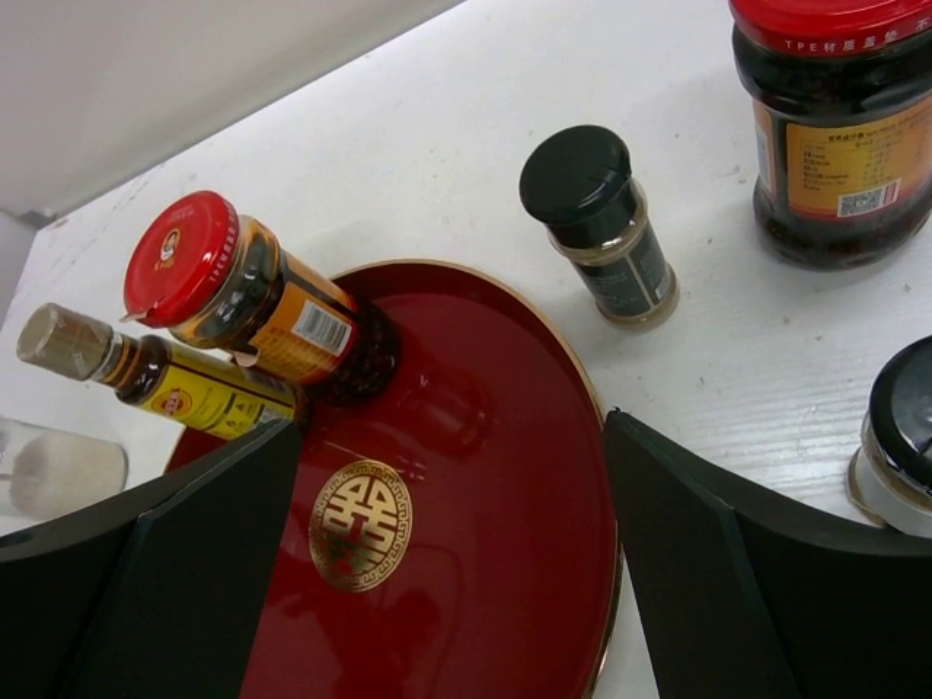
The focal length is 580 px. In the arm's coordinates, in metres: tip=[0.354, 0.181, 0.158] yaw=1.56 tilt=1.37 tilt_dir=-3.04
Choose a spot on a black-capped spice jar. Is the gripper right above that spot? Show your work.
Black-capped spice jar: at (580, 190)
Spot straight below the gripper: (604, 515)
Error right in the image ~ 0.034 m (measured parallel to the ground, though from here the point appears left of the landing spot)
Error up in the image ~ 0.090 m
Image right, in the arm's axes = (cos(yaw), sin(yaw)) = (cos(1.56), sin(1.56)) = (0.011, 1.000)
Image up, in the arm's axes = (-sin(yaw), cos(yaw)) = (-1.000, 0.011)
Move = error right * image right + error up * image up = 0.034 * (0.011, 1.000) + 0.090 * (-1.000, 0.011) = (-0.090, 0.035) m
Target = tip + move = (0.354, 0.181) + (-0.090, 0.035) = (0.264, 0.216) m
Length of the move = sqrt((-0.090)**2 + 0.035**2) = 0.097 m
Lined up (within 0.02 m)? 0.097 >= 0.02, so no
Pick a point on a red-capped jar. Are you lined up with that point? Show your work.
Red-capped jar: at (211, 277)
Spot straight below the gripper: (604, 515)
Error right in the image ~ -0.112 m
Error up in the image ~ 0.085 m
Image right, in the arm's axes = (cos(yaw), sin(yaw)) = (cos(1.56), sin(1.56)) = (0.011, 1.000)
Image up, in the arm's axes = (-sin(yaw), cos(yaw)) = (-1.000, 0.011)
Move = error right * image right + error up * image up = -0.112 * (0.011, 1.000) + 0.085 * (-1.000, 0.011) = (-0.086, -0.111) m
Target = tip + move = (0.354, 0.181) + (-0.086, -0.111) = (0.268, 0.070) m
Length of the move = sqrt((-0.086)**2 + (-0.111)**2) = 0.140 m
Lined up (within 0.02 m)? 0.140 >= 0.02, so no
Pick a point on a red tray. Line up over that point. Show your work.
Red tray: at (447, 567)
Spot straight below the gripper: (604, 515)
Error right in the image ~ -0.081 m
Error up in the image ~ -0.015 m
Image right, in the arm's axes = (cos(yaw), sin(yaw)) = (cos(1.56), sin(1.56)) = (0.011, 1.000)
Image up, in the arm's axes = (-sin(yaw), cos(yaw)) = (-1.000, 0.011)
Move = error right * image right + error up * image up = -0.081 * (0.011, 1.000) + (-0.015) * (-1.000, 0.011) = (0.014, -0.081) m
Target = tip + move = (0.354, 0.181) + (0.014, -0.081) = (0.368, 0.100) m
Length of the move = sqrt(0.014**2 + (-0.081)**2) = 0.082 m
Lined up to begin with (within 0.02 m)? 0.082 >= 0.02, so no
